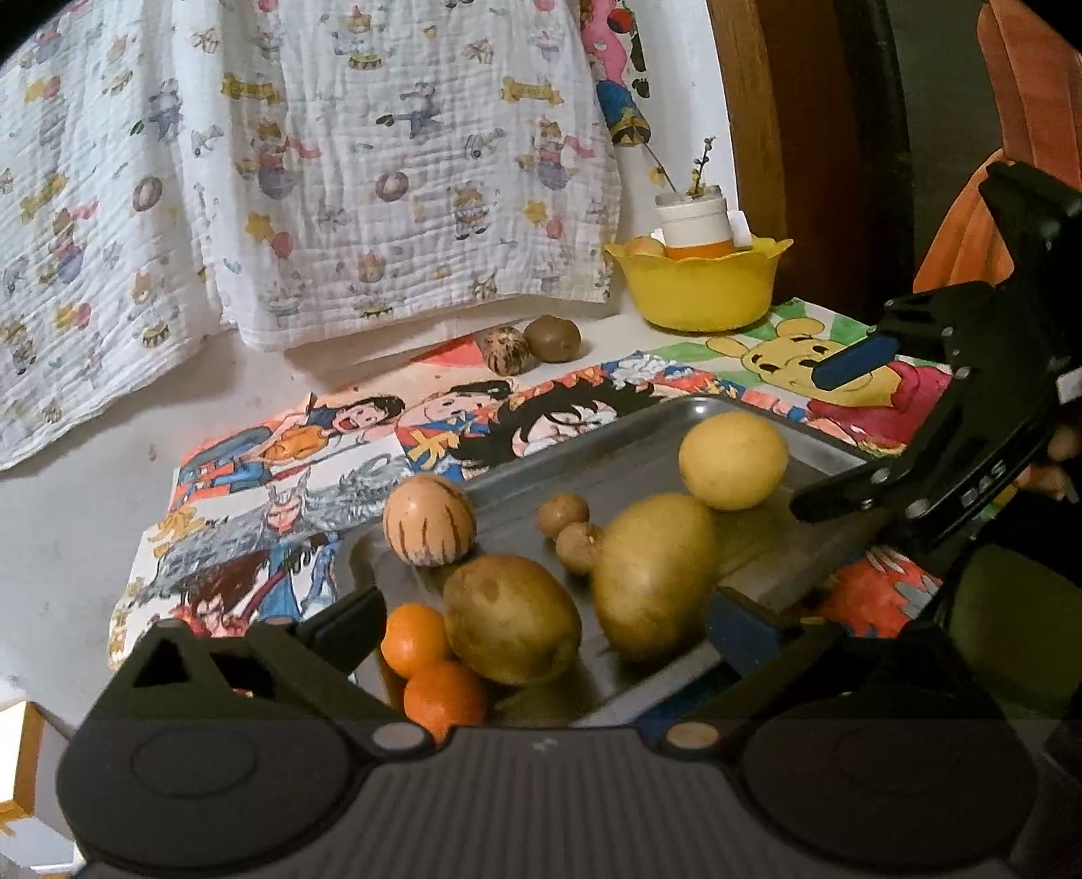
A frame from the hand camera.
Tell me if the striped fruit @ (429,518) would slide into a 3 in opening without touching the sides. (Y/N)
Y
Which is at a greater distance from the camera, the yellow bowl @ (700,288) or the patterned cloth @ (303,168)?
The yellow bowl
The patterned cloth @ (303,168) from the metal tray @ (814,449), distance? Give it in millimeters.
508 mm
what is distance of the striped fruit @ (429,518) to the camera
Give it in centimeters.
25.8 cm
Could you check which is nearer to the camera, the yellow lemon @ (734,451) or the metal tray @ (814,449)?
The yellow lemon
